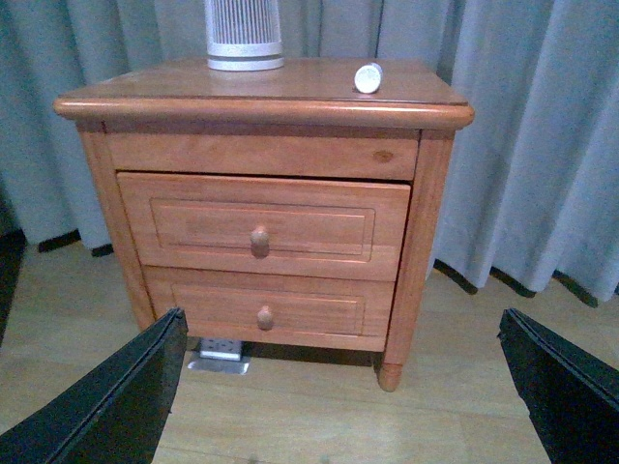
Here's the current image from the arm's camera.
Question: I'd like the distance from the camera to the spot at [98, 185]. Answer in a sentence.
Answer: The camera is separated from the spot at [98, 185] by 507 millimeters.

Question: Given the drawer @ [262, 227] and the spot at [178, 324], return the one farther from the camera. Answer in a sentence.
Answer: Measured from the camera, the farther of the drawer @ [262, 227] and the spot at [178, 324] is the drawer @ [262, 227].

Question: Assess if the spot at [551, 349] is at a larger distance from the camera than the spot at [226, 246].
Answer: no

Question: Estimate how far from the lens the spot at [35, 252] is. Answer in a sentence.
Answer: The estimated depth of the spot at [35, 252] from the camera is 1041 millimeters.

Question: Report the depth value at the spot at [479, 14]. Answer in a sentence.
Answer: From the lens, the spot at [479, 14] is about 638 millimeters away.

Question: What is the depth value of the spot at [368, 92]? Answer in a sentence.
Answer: In camera coordinates, the spot at [368, 92] has a depth of 438 millimeters.

